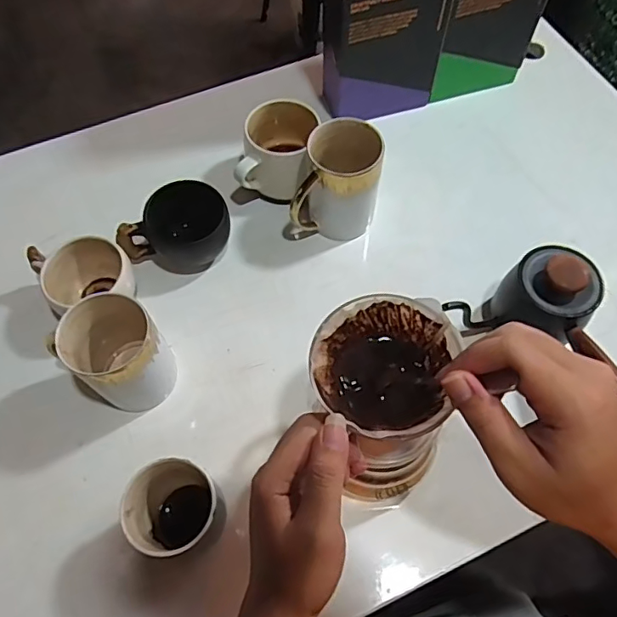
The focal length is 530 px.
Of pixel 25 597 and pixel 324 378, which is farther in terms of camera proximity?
pixel 25 597

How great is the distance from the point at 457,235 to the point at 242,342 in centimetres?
26.2

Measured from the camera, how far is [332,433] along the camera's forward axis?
299mm

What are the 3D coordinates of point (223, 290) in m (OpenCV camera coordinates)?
(-0.088, -0.019, 0.539)

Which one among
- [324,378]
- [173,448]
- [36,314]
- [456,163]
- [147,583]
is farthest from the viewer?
[456,163]

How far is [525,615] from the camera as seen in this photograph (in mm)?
667

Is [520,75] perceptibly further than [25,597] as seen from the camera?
Yes

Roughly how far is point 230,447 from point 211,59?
70.15 inches

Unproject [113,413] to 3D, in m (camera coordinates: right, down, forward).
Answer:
(-0.179, 0.096, 0.482)

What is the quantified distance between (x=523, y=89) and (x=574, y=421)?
54.1 cm

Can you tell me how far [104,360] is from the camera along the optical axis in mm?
458

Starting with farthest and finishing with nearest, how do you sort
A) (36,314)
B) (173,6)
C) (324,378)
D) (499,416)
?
(173,6)
(36,314)
(324,378)
(499,416)

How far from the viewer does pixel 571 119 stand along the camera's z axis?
629 mm

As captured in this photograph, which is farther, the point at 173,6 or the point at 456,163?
the point at 173,6

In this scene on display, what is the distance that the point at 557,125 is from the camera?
0.624 m

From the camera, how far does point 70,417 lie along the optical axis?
475 millimetres

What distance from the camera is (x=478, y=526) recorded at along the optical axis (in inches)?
16.92

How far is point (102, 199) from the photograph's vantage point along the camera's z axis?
62.3cm

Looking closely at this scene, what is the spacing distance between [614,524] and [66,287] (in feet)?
1.573

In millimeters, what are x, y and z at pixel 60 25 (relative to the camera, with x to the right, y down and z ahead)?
(-1037, -1187, 2200)

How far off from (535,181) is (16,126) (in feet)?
5.947

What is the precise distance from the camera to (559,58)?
67.7cm

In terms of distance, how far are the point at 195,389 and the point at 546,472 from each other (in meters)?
0.326
